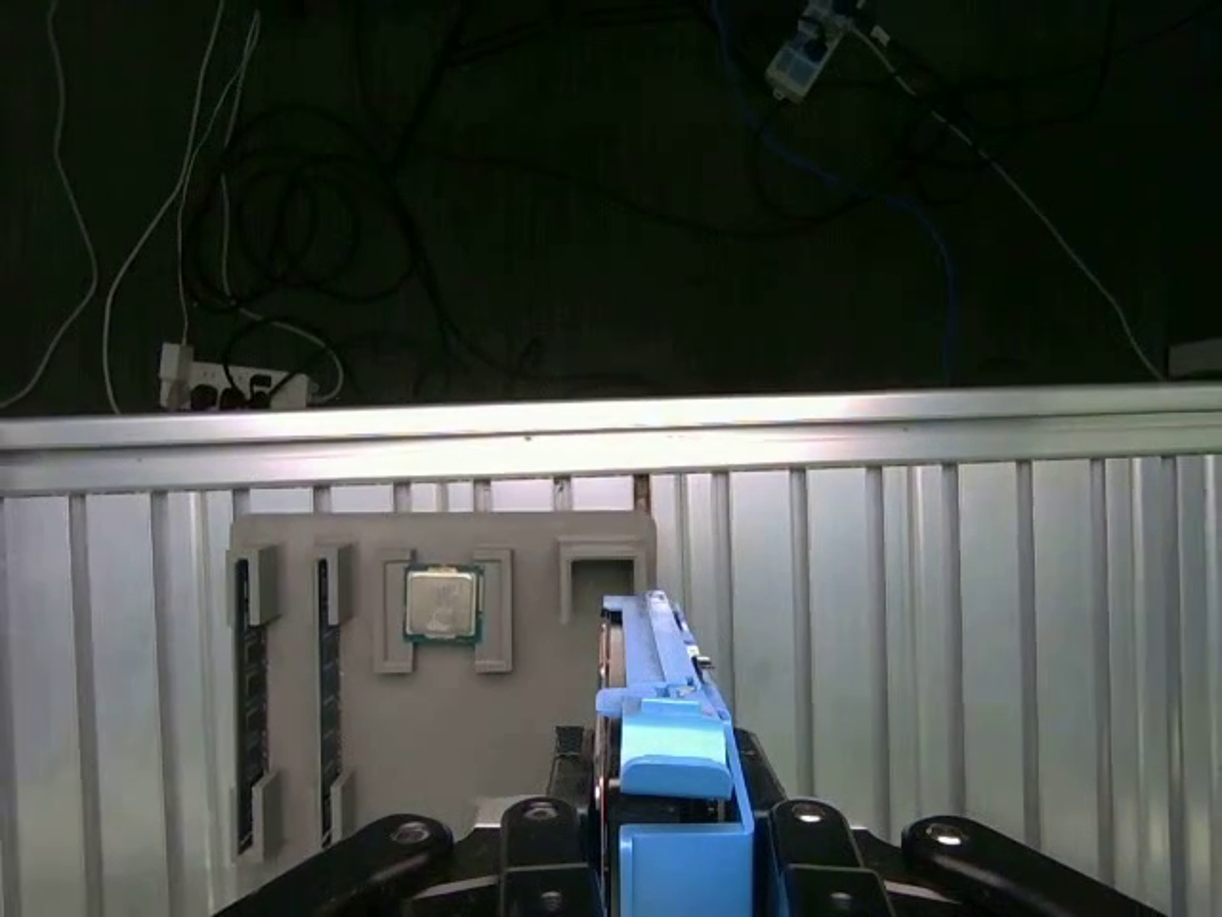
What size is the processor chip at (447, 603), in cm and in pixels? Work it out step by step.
True span ≈ 3.5 cm
Endpoints: (405, 603), (480, 603)
Apparent span = 480 - 405 = 75 px
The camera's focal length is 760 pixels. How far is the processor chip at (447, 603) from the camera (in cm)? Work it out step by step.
Depth = focal length · true span / apparent span = 760 · 3.5 / 75 = 35.5 cm
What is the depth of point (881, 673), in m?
0.389
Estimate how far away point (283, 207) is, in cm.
119.0
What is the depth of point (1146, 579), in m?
0.396
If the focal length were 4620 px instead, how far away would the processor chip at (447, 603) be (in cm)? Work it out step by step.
Depth = focal length · true span / apparent span = 4620 · 3.5 / 75 = 215.6 cm
